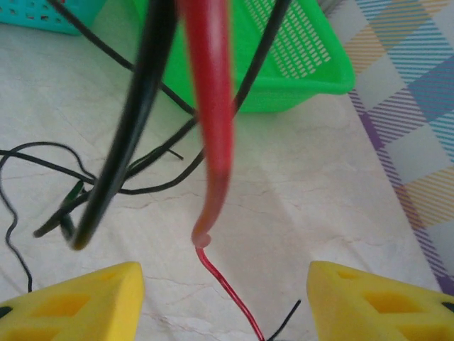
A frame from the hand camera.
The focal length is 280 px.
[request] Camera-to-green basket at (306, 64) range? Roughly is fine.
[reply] 396mm
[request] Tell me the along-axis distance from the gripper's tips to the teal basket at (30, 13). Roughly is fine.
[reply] 200mm
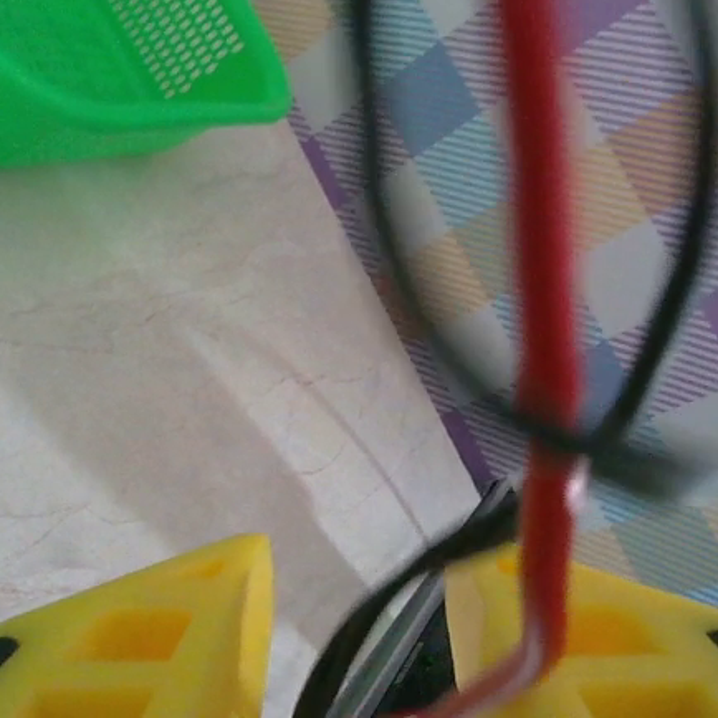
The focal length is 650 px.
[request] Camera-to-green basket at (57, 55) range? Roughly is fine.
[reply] 415mm
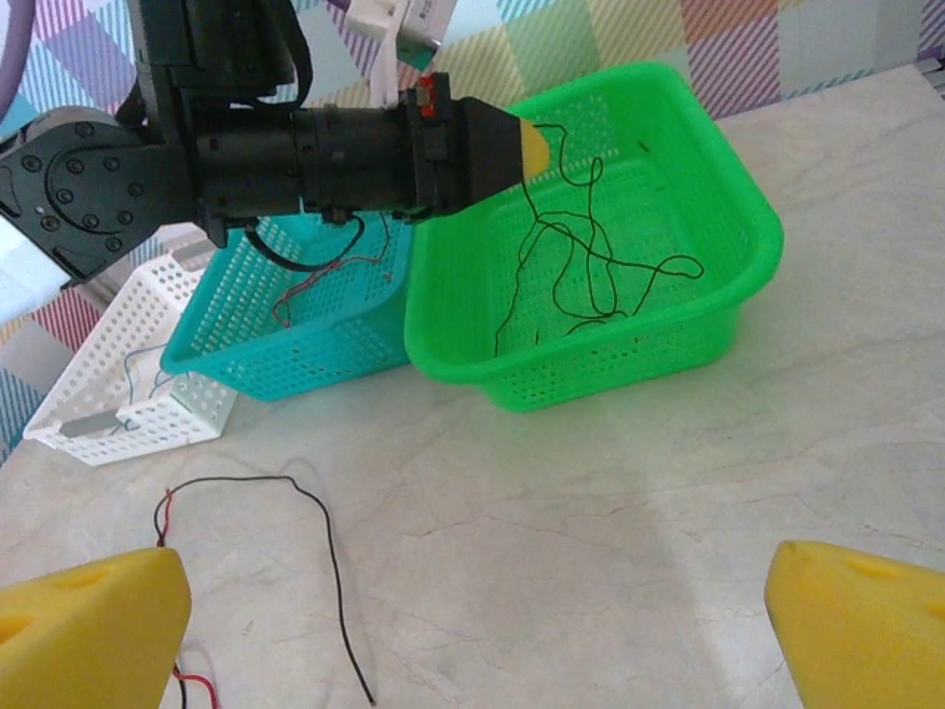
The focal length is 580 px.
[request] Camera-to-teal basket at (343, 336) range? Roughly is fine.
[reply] 501mm
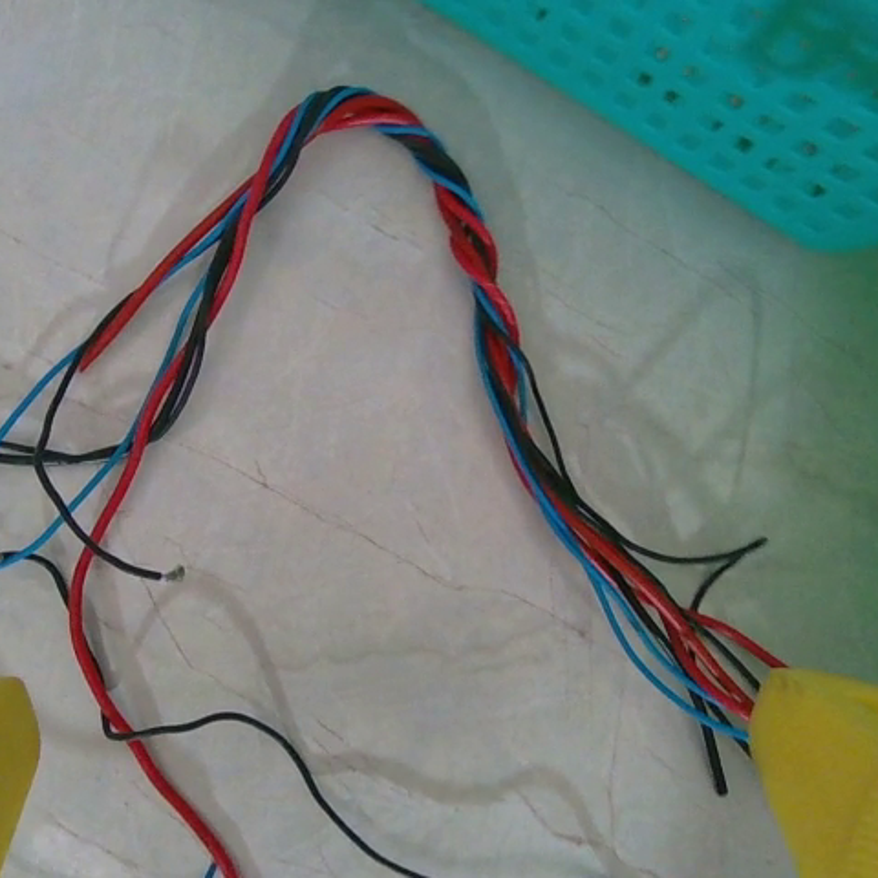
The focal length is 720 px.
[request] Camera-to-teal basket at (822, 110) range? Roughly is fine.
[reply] 153mm
